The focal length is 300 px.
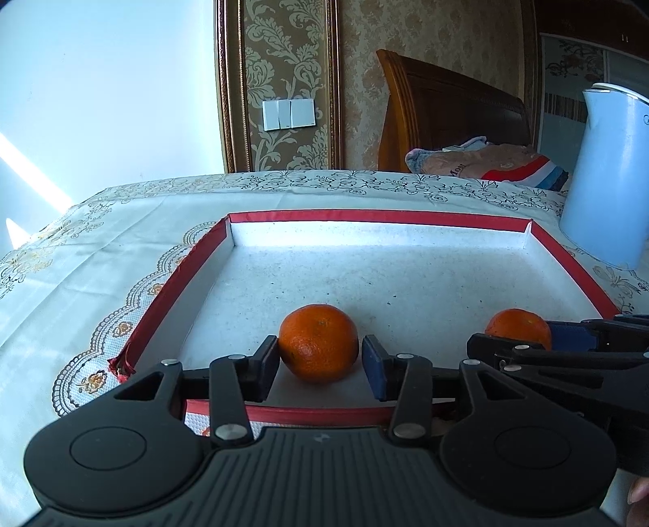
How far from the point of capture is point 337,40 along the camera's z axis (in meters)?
0.79

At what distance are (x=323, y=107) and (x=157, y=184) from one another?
0.59 m

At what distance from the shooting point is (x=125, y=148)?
2.112 ft

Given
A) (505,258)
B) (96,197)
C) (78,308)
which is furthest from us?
(96,197)

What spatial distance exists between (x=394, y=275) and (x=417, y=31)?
4.524 ft

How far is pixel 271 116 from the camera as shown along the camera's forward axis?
79.2cm

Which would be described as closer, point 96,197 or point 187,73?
point 96,197

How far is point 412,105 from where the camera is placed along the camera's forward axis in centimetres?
100.8

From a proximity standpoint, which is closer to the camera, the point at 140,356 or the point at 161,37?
the point at 140,356

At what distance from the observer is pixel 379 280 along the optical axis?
9.46 inches

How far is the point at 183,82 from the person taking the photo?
63.6 centimetres

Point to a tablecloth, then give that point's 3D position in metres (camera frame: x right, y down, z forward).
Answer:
(122,251), at (-0.233, -0.021, 0.301)

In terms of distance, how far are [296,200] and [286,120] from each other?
1.828ft

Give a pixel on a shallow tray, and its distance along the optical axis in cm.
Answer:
(377, 217), 27.7 cm

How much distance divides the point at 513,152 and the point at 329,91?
1103 millimetres

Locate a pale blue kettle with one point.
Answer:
(604, 178)

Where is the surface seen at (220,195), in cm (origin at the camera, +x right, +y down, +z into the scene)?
(-15.2, -11.2, 43.3)

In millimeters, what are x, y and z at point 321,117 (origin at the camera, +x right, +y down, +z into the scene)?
(3, -491, 893)

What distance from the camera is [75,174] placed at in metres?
0.58

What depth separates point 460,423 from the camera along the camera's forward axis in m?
0.06
